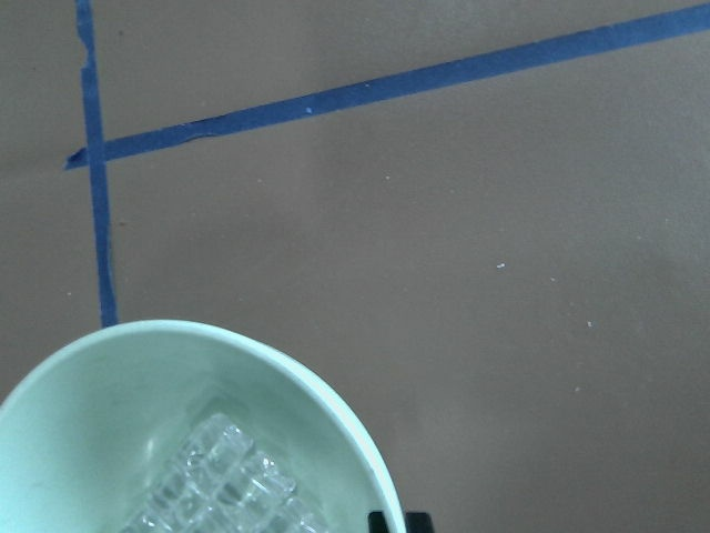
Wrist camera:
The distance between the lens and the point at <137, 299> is 24.9 centimetres.
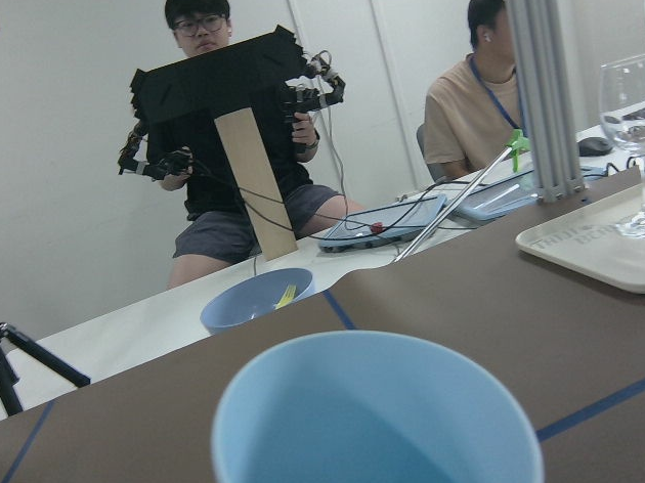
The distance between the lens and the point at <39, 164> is 229.0 centimetres.
